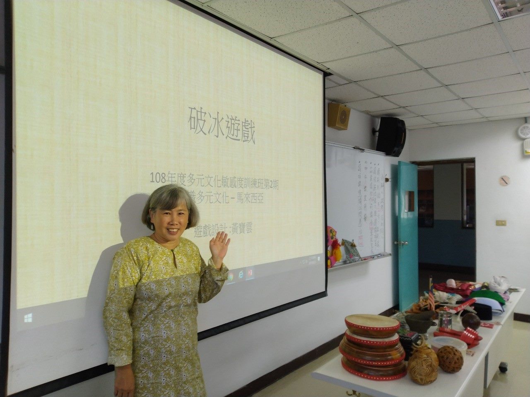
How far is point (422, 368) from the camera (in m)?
1.552
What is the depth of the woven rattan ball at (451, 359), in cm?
164.0
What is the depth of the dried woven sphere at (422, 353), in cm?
159.3
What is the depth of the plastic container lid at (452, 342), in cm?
188.2
